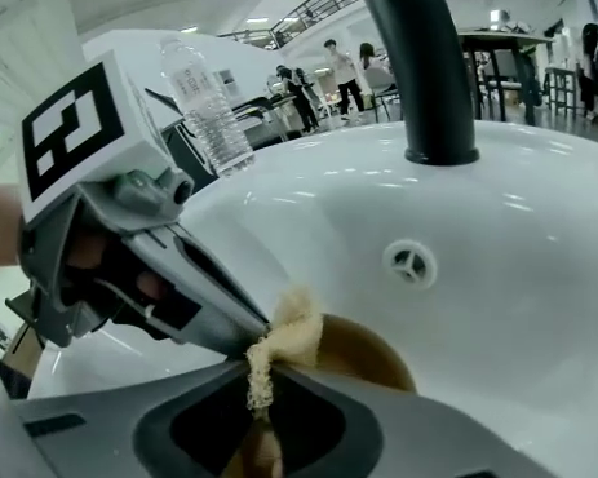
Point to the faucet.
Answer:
(419, 58)

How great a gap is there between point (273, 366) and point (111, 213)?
0.104 m

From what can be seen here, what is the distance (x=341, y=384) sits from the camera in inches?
2.69

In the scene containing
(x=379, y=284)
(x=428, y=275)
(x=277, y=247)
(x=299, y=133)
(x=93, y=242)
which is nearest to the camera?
(x=93, y=242)

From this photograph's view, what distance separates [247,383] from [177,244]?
0.084m

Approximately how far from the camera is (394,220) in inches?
4.09

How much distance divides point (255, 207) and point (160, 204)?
109 millimetres

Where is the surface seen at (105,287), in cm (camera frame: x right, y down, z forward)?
(-10.0, 2.2, 6.9)

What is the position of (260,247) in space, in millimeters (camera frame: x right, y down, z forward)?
(-40, 8, 201)

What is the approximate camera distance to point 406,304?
0.322ft

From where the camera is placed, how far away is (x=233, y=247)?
208 mm

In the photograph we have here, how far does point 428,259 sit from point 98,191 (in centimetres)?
14.7

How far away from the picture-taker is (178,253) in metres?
0.085

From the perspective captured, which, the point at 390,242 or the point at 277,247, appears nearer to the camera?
the point at 390,242

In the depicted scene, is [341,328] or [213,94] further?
[213,94]

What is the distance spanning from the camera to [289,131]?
3.156 ft

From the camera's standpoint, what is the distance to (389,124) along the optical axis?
0.524ft

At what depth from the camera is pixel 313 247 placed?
0.159 metres

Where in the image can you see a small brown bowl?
(367, 353)
